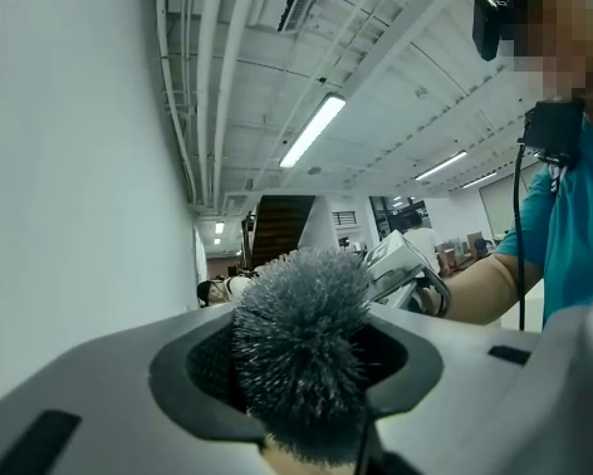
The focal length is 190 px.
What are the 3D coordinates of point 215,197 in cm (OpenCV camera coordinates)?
(-132.0, -62.2, 288.2)

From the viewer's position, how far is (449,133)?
8.235 feet

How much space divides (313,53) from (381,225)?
4.07m

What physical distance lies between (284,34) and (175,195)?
1957mm

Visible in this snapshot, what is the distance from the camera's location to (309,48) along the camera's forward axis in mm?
1082

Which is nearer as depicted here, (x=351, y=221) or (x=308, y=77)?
(x=308, y=77)

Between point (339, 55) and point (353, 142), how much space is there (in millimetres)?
1490

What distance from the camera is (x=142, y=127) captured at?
32.29 inches

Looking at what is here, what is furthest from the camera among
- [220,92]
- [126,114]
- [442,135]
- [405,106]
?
[442,135]

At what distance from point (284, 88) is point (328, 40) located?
1.992 feet

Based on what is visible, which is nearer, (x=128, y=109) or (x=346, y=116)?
(x=128, y=109)

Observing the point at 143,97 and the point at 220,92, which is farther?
the point at 220,92

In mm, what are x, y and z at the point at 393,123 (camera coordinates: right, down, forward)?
(1393, -1560, 2200)

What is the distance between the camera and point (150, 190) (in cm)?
109.4

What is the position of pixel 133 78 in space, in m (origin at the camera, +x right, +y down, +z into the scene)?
(-0.817, -0.755, 0.552)

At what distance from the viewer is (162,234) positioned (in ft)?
4.66

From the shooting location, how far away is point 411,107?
6.139 feet

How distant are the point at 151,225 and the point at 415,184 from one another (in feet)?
17.39

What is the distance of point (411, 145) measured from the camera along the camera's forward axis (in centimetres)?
278.9

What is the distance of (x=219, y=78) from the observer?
46.92 inches

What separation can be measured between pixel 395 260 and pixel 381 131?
287.9cm

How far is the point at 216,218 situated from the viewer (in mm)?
3969

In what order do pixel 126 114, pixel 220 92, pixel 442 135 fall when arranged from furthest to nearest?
pixel 442 135
pixel 220 92
pixel 126 114
